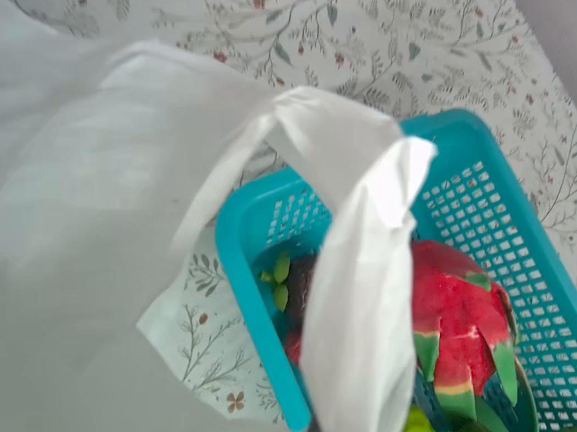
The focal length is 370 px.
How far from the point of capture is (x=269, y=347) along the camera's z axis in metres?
0.220

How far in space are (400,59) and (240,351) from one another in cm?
37.0

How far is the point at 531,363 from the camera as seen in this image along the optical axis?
346 millimetres

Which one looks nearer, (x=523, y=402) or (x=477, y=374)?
(x=477, y=374)

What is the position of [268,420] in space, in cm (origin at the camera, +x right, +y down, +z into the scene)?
(-1.2, 15.0, 30.9)

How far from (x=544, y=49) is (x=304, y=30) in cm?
49.1

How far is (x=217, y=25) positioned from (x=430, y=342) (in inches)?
13.89

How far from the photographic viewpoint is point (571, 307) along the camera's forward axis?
300 mm

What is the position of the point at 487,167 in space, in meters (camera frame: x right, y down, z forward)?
(0.189, -0.043, 0.326)

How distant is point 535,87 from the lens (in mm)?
520

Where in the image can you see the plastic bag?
(360,300)

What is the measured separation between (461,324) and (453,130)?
0.161m

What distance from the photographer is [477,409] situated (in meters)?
0.306

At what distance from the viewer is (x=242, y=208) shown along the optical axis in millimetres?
234

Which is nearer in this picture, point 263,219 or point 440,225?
point 263,219

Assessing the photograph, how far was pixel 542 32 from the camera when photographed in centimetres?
59.4

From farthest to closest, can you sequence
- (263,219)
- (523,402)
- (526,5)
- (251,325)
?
1. (526,5)
2. (523,402)
3. (263,219)
4. (251,325)

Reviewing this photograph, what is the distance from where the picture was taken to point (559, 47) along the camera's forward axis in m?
0.578
